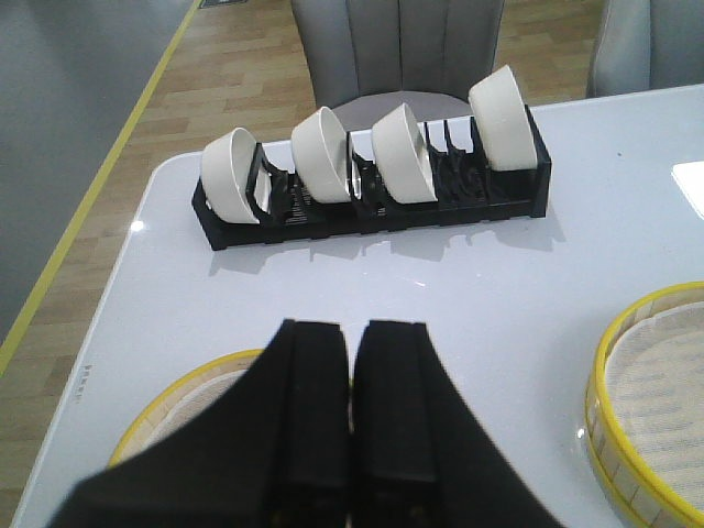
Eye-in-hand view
The distance between the lens and the spot at pixel <64, 212> is 215.2 centimeters.
The spot at pixel <685, 455> appears at a camera distance of 38.7 centimeters.
The spot at pixel <73, 479> has a depth from the camera of 47.9 centimeters.
Along the camera's viewing axis, the spot at pixel <415, 419> is 8.3 centimeters out.
The z-distance from the camera to the spot at pixel <301, 507> is 7.2 centimeters.
Between the spot at pixel <98, 195> and the spot at pixel <550, 403>, the one lying at greater depth is the spot at pixel <98, 195>.
